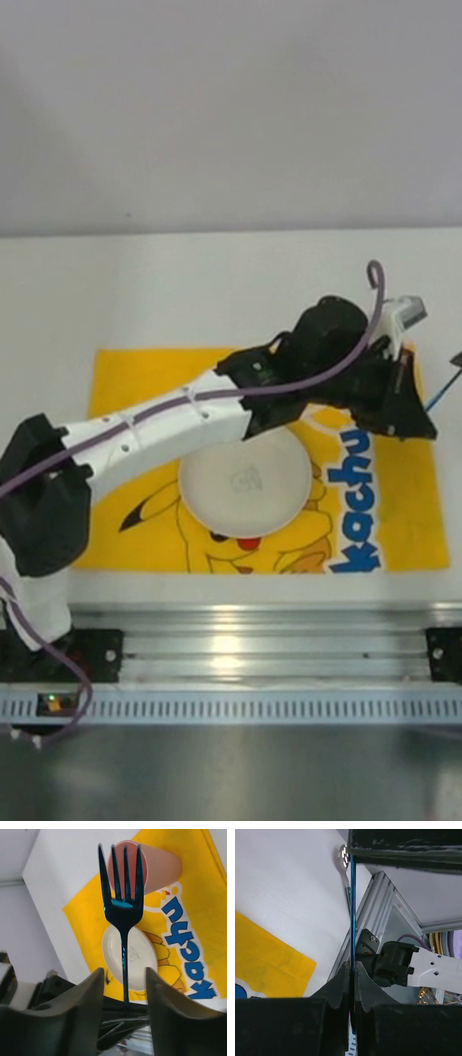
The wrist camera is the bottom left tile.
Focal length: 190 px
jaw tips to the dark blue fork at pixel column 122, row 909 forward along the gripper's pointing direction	32mm
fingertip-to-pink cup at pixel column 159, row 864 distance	203mm
